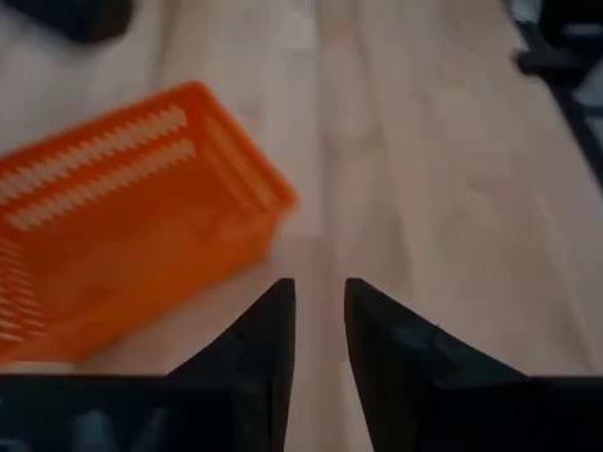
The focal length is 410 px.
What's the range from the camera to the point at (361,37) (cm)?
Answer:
That's 37.7 cm.
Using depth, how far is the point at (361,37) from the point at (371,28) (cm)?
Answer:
My estimate is 1.8 cm.
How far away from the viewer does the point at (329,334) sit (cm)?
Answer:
22.7 cm from the camera.
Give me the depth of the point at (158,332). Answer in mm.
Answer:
220 mm, roughly.
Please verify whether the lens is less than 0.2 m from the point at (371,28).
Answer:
No
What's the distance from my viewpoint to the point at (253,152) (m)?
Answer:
0.217 m.
